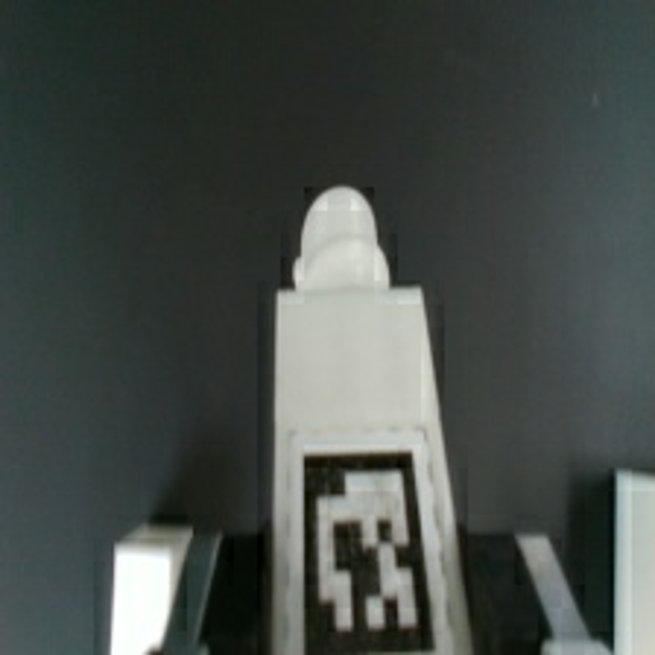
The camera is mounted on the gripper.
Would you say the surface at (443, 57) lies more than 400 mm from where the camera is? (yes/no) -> no
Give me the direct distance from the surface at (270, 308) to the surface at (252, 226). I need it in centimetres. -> 2.2 cm
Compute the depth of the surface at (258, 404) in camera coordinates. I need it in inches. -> 8.0 in
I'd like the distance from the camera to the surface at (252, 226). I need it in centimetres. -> 20.8 cm
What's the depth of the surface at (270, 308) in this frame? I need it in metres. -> 0.206 m
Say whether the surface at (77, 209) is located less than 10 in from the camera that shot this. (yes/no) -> yes
